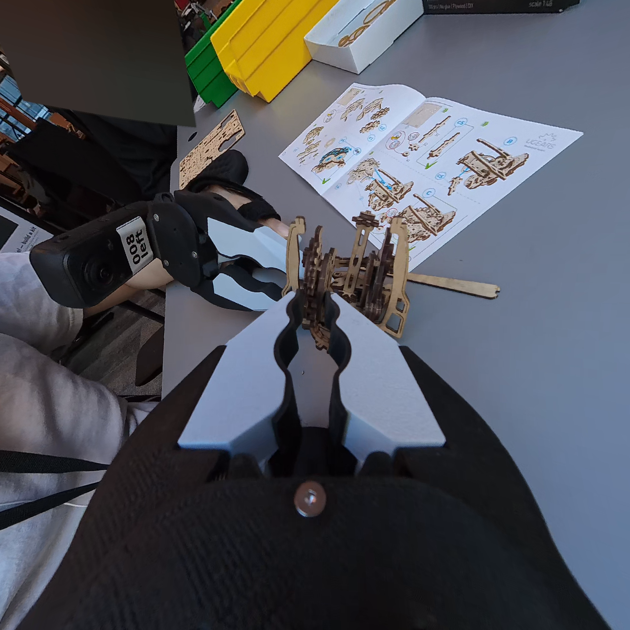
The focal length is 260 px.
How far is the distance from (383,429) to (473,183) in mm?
212

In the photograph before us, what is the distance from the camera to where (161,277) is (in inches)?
14.68

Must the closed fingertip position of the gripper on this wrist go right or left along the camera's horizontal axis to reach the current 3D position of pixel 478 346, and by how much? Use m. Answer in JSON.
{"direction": "right", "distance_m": 0.096}

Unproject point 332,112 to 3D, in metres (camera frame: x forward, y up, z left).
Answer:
(0.359, 0.275, -0.024)

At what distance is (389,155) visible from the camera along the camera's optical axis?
0.259 meters

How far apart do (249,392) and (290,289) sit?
0.088m

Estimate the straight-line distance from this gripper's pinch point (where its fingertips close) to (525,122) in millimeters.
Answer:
212

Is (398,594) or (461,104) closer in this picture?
(398,594)

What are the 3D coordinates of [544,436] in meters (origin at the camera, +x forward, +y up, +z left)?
(0.124, -0.057, -0.108)

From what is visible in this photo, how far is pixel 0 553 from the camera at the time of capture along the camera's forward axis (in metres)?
0.199

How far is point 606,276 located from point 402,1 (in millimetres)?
417

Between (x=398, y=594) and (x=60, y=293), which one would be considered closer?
(x=398, y=594)

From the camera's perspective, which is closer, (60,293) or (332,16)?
(60,293)

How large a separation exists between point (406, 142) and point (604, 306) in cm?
20.9

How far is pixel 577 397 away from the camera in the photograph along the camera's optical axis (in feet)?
0.406

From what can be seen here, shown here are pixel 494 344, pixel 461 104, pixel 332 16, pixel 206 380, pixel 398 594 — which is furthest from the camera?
pixel 332 16

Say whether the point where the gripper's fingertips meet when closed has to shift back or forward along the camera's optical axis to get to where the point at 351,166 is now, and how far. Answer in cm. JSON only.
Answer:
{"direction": "forward", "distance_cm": 13.2}

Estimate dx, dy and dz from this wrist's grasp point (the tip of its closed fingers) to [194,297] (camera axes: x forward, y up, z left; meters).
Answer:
(0.192, 0.010, 0.156)

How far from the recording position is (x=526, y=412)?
0.429ft

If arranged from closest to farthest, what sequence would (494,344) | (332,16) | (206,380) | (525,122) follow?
(206,380)
(494,344)
(525,122)
(332,16)

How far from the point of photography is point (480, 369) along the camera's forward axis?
14.8 cm

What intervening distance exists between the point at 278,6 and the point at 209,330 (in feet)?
1.697

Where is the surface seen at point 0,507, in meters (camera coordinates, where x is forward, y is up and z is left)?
(0.213, -0.155, 0.253)

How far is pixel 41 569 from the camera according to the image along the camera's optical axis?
0.690 feet

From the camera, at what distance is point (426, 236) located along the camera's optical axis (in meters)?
0.202

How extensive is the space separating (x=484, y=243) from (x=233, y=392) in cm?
18.4

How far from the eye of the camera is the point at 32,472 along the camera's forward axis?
0.760ft
